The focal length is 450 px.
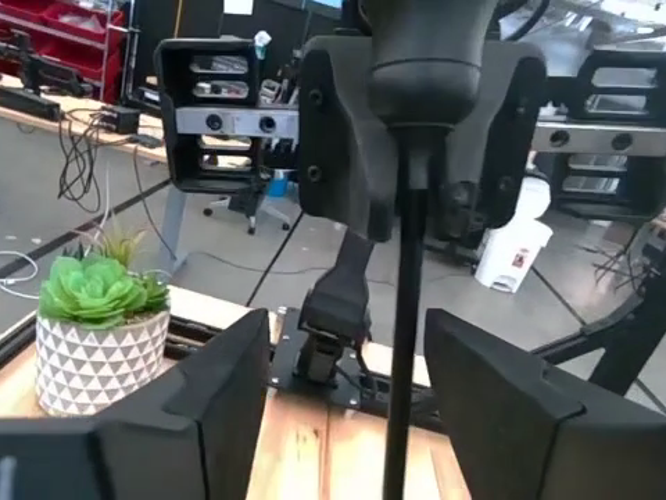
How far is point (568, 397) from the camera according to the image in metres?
0.065

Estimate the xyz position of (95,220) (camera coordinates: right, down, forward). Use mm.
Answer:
(-1566, -197, 2863)

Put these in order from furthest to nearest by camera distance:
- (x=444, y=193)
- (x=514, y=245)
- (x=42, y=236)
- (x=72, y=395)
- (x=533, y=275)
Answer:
1. (x=533, y=275)
2. (x=514, y=245)
3. (x=42, y=236)
4. (x=72, y=395)
5. (x=444, y=193)

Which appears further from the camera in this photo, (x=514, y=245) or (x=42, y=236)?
(x=514, y=245)

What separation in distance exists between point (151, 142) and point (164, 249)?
2.692ft

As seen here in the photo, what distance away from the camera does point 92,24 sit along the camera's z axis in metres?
4.353

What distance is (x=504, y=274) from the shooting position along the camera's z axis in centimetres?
371.7

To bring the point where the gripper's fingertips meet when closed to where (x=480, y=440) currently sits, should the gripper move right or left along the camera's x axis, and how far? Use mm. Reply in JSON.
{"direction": "right", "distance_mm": 22}

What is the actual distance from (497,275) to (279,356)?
134.01 inches

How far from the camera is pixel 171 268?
2.496 meters

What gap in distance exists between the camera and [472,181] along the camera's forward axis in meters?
0.099

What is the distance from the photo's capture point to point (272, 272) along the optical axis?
2949 mm

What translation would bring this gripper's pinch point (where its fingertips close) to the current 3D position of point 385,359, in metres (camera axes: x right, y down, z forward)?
(0.081, 0.160, 0.637)

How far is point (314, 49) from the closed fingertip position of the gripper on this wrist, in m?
0.087

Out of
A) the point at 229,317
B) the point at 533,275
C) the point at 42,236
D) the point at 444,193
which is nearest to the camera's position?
the point at 444,193

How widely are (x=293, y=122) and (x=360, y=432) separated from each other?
19.81 inches

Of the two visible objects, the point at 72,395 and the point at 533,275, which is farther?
the point at 533,275

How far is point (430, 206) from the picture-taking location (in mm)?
103

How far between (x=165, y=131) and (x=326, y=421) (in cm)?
49.4

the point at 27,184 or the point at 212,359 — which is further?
the point at 27,184

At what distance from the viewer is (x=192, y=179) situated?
0.597 ft

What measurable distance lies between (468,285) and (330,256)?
115.2 centimetres

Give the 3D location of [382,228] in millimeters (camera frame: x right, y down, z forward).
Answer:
(12, -5, 108)

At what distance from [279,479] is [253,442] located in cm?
44.0

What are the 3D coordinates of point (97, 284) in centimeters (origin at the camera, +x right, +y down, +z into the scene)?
(-23.3, 3.4, 43.0)

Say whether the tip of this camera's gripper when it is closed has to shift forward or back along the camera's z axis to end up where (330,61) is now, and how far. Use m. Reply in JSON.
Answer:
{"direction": "forward", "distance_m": 0.028}

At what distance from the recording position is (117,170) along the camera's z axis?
3.168m
